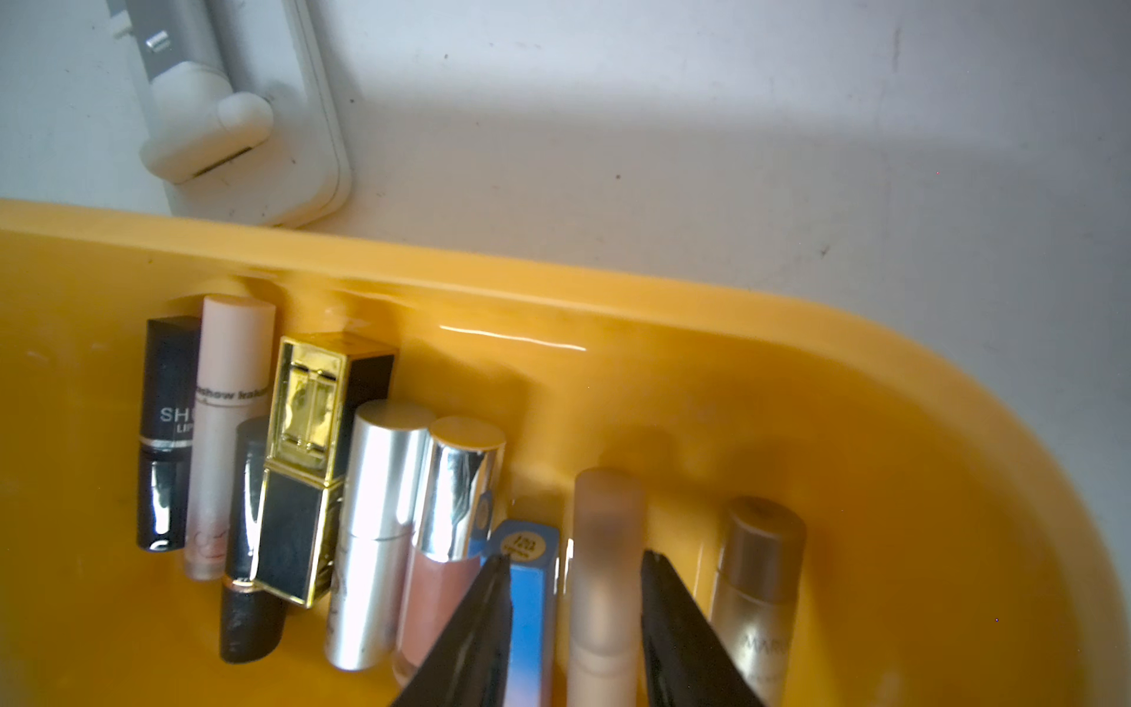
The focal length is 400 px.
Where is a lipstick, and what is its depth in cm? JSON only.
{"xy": [174, 332], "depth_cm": 12.7}
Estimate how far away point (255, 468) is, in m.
0.122
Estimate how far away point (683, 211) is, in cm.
11.1
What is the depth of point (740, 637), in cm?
10.1
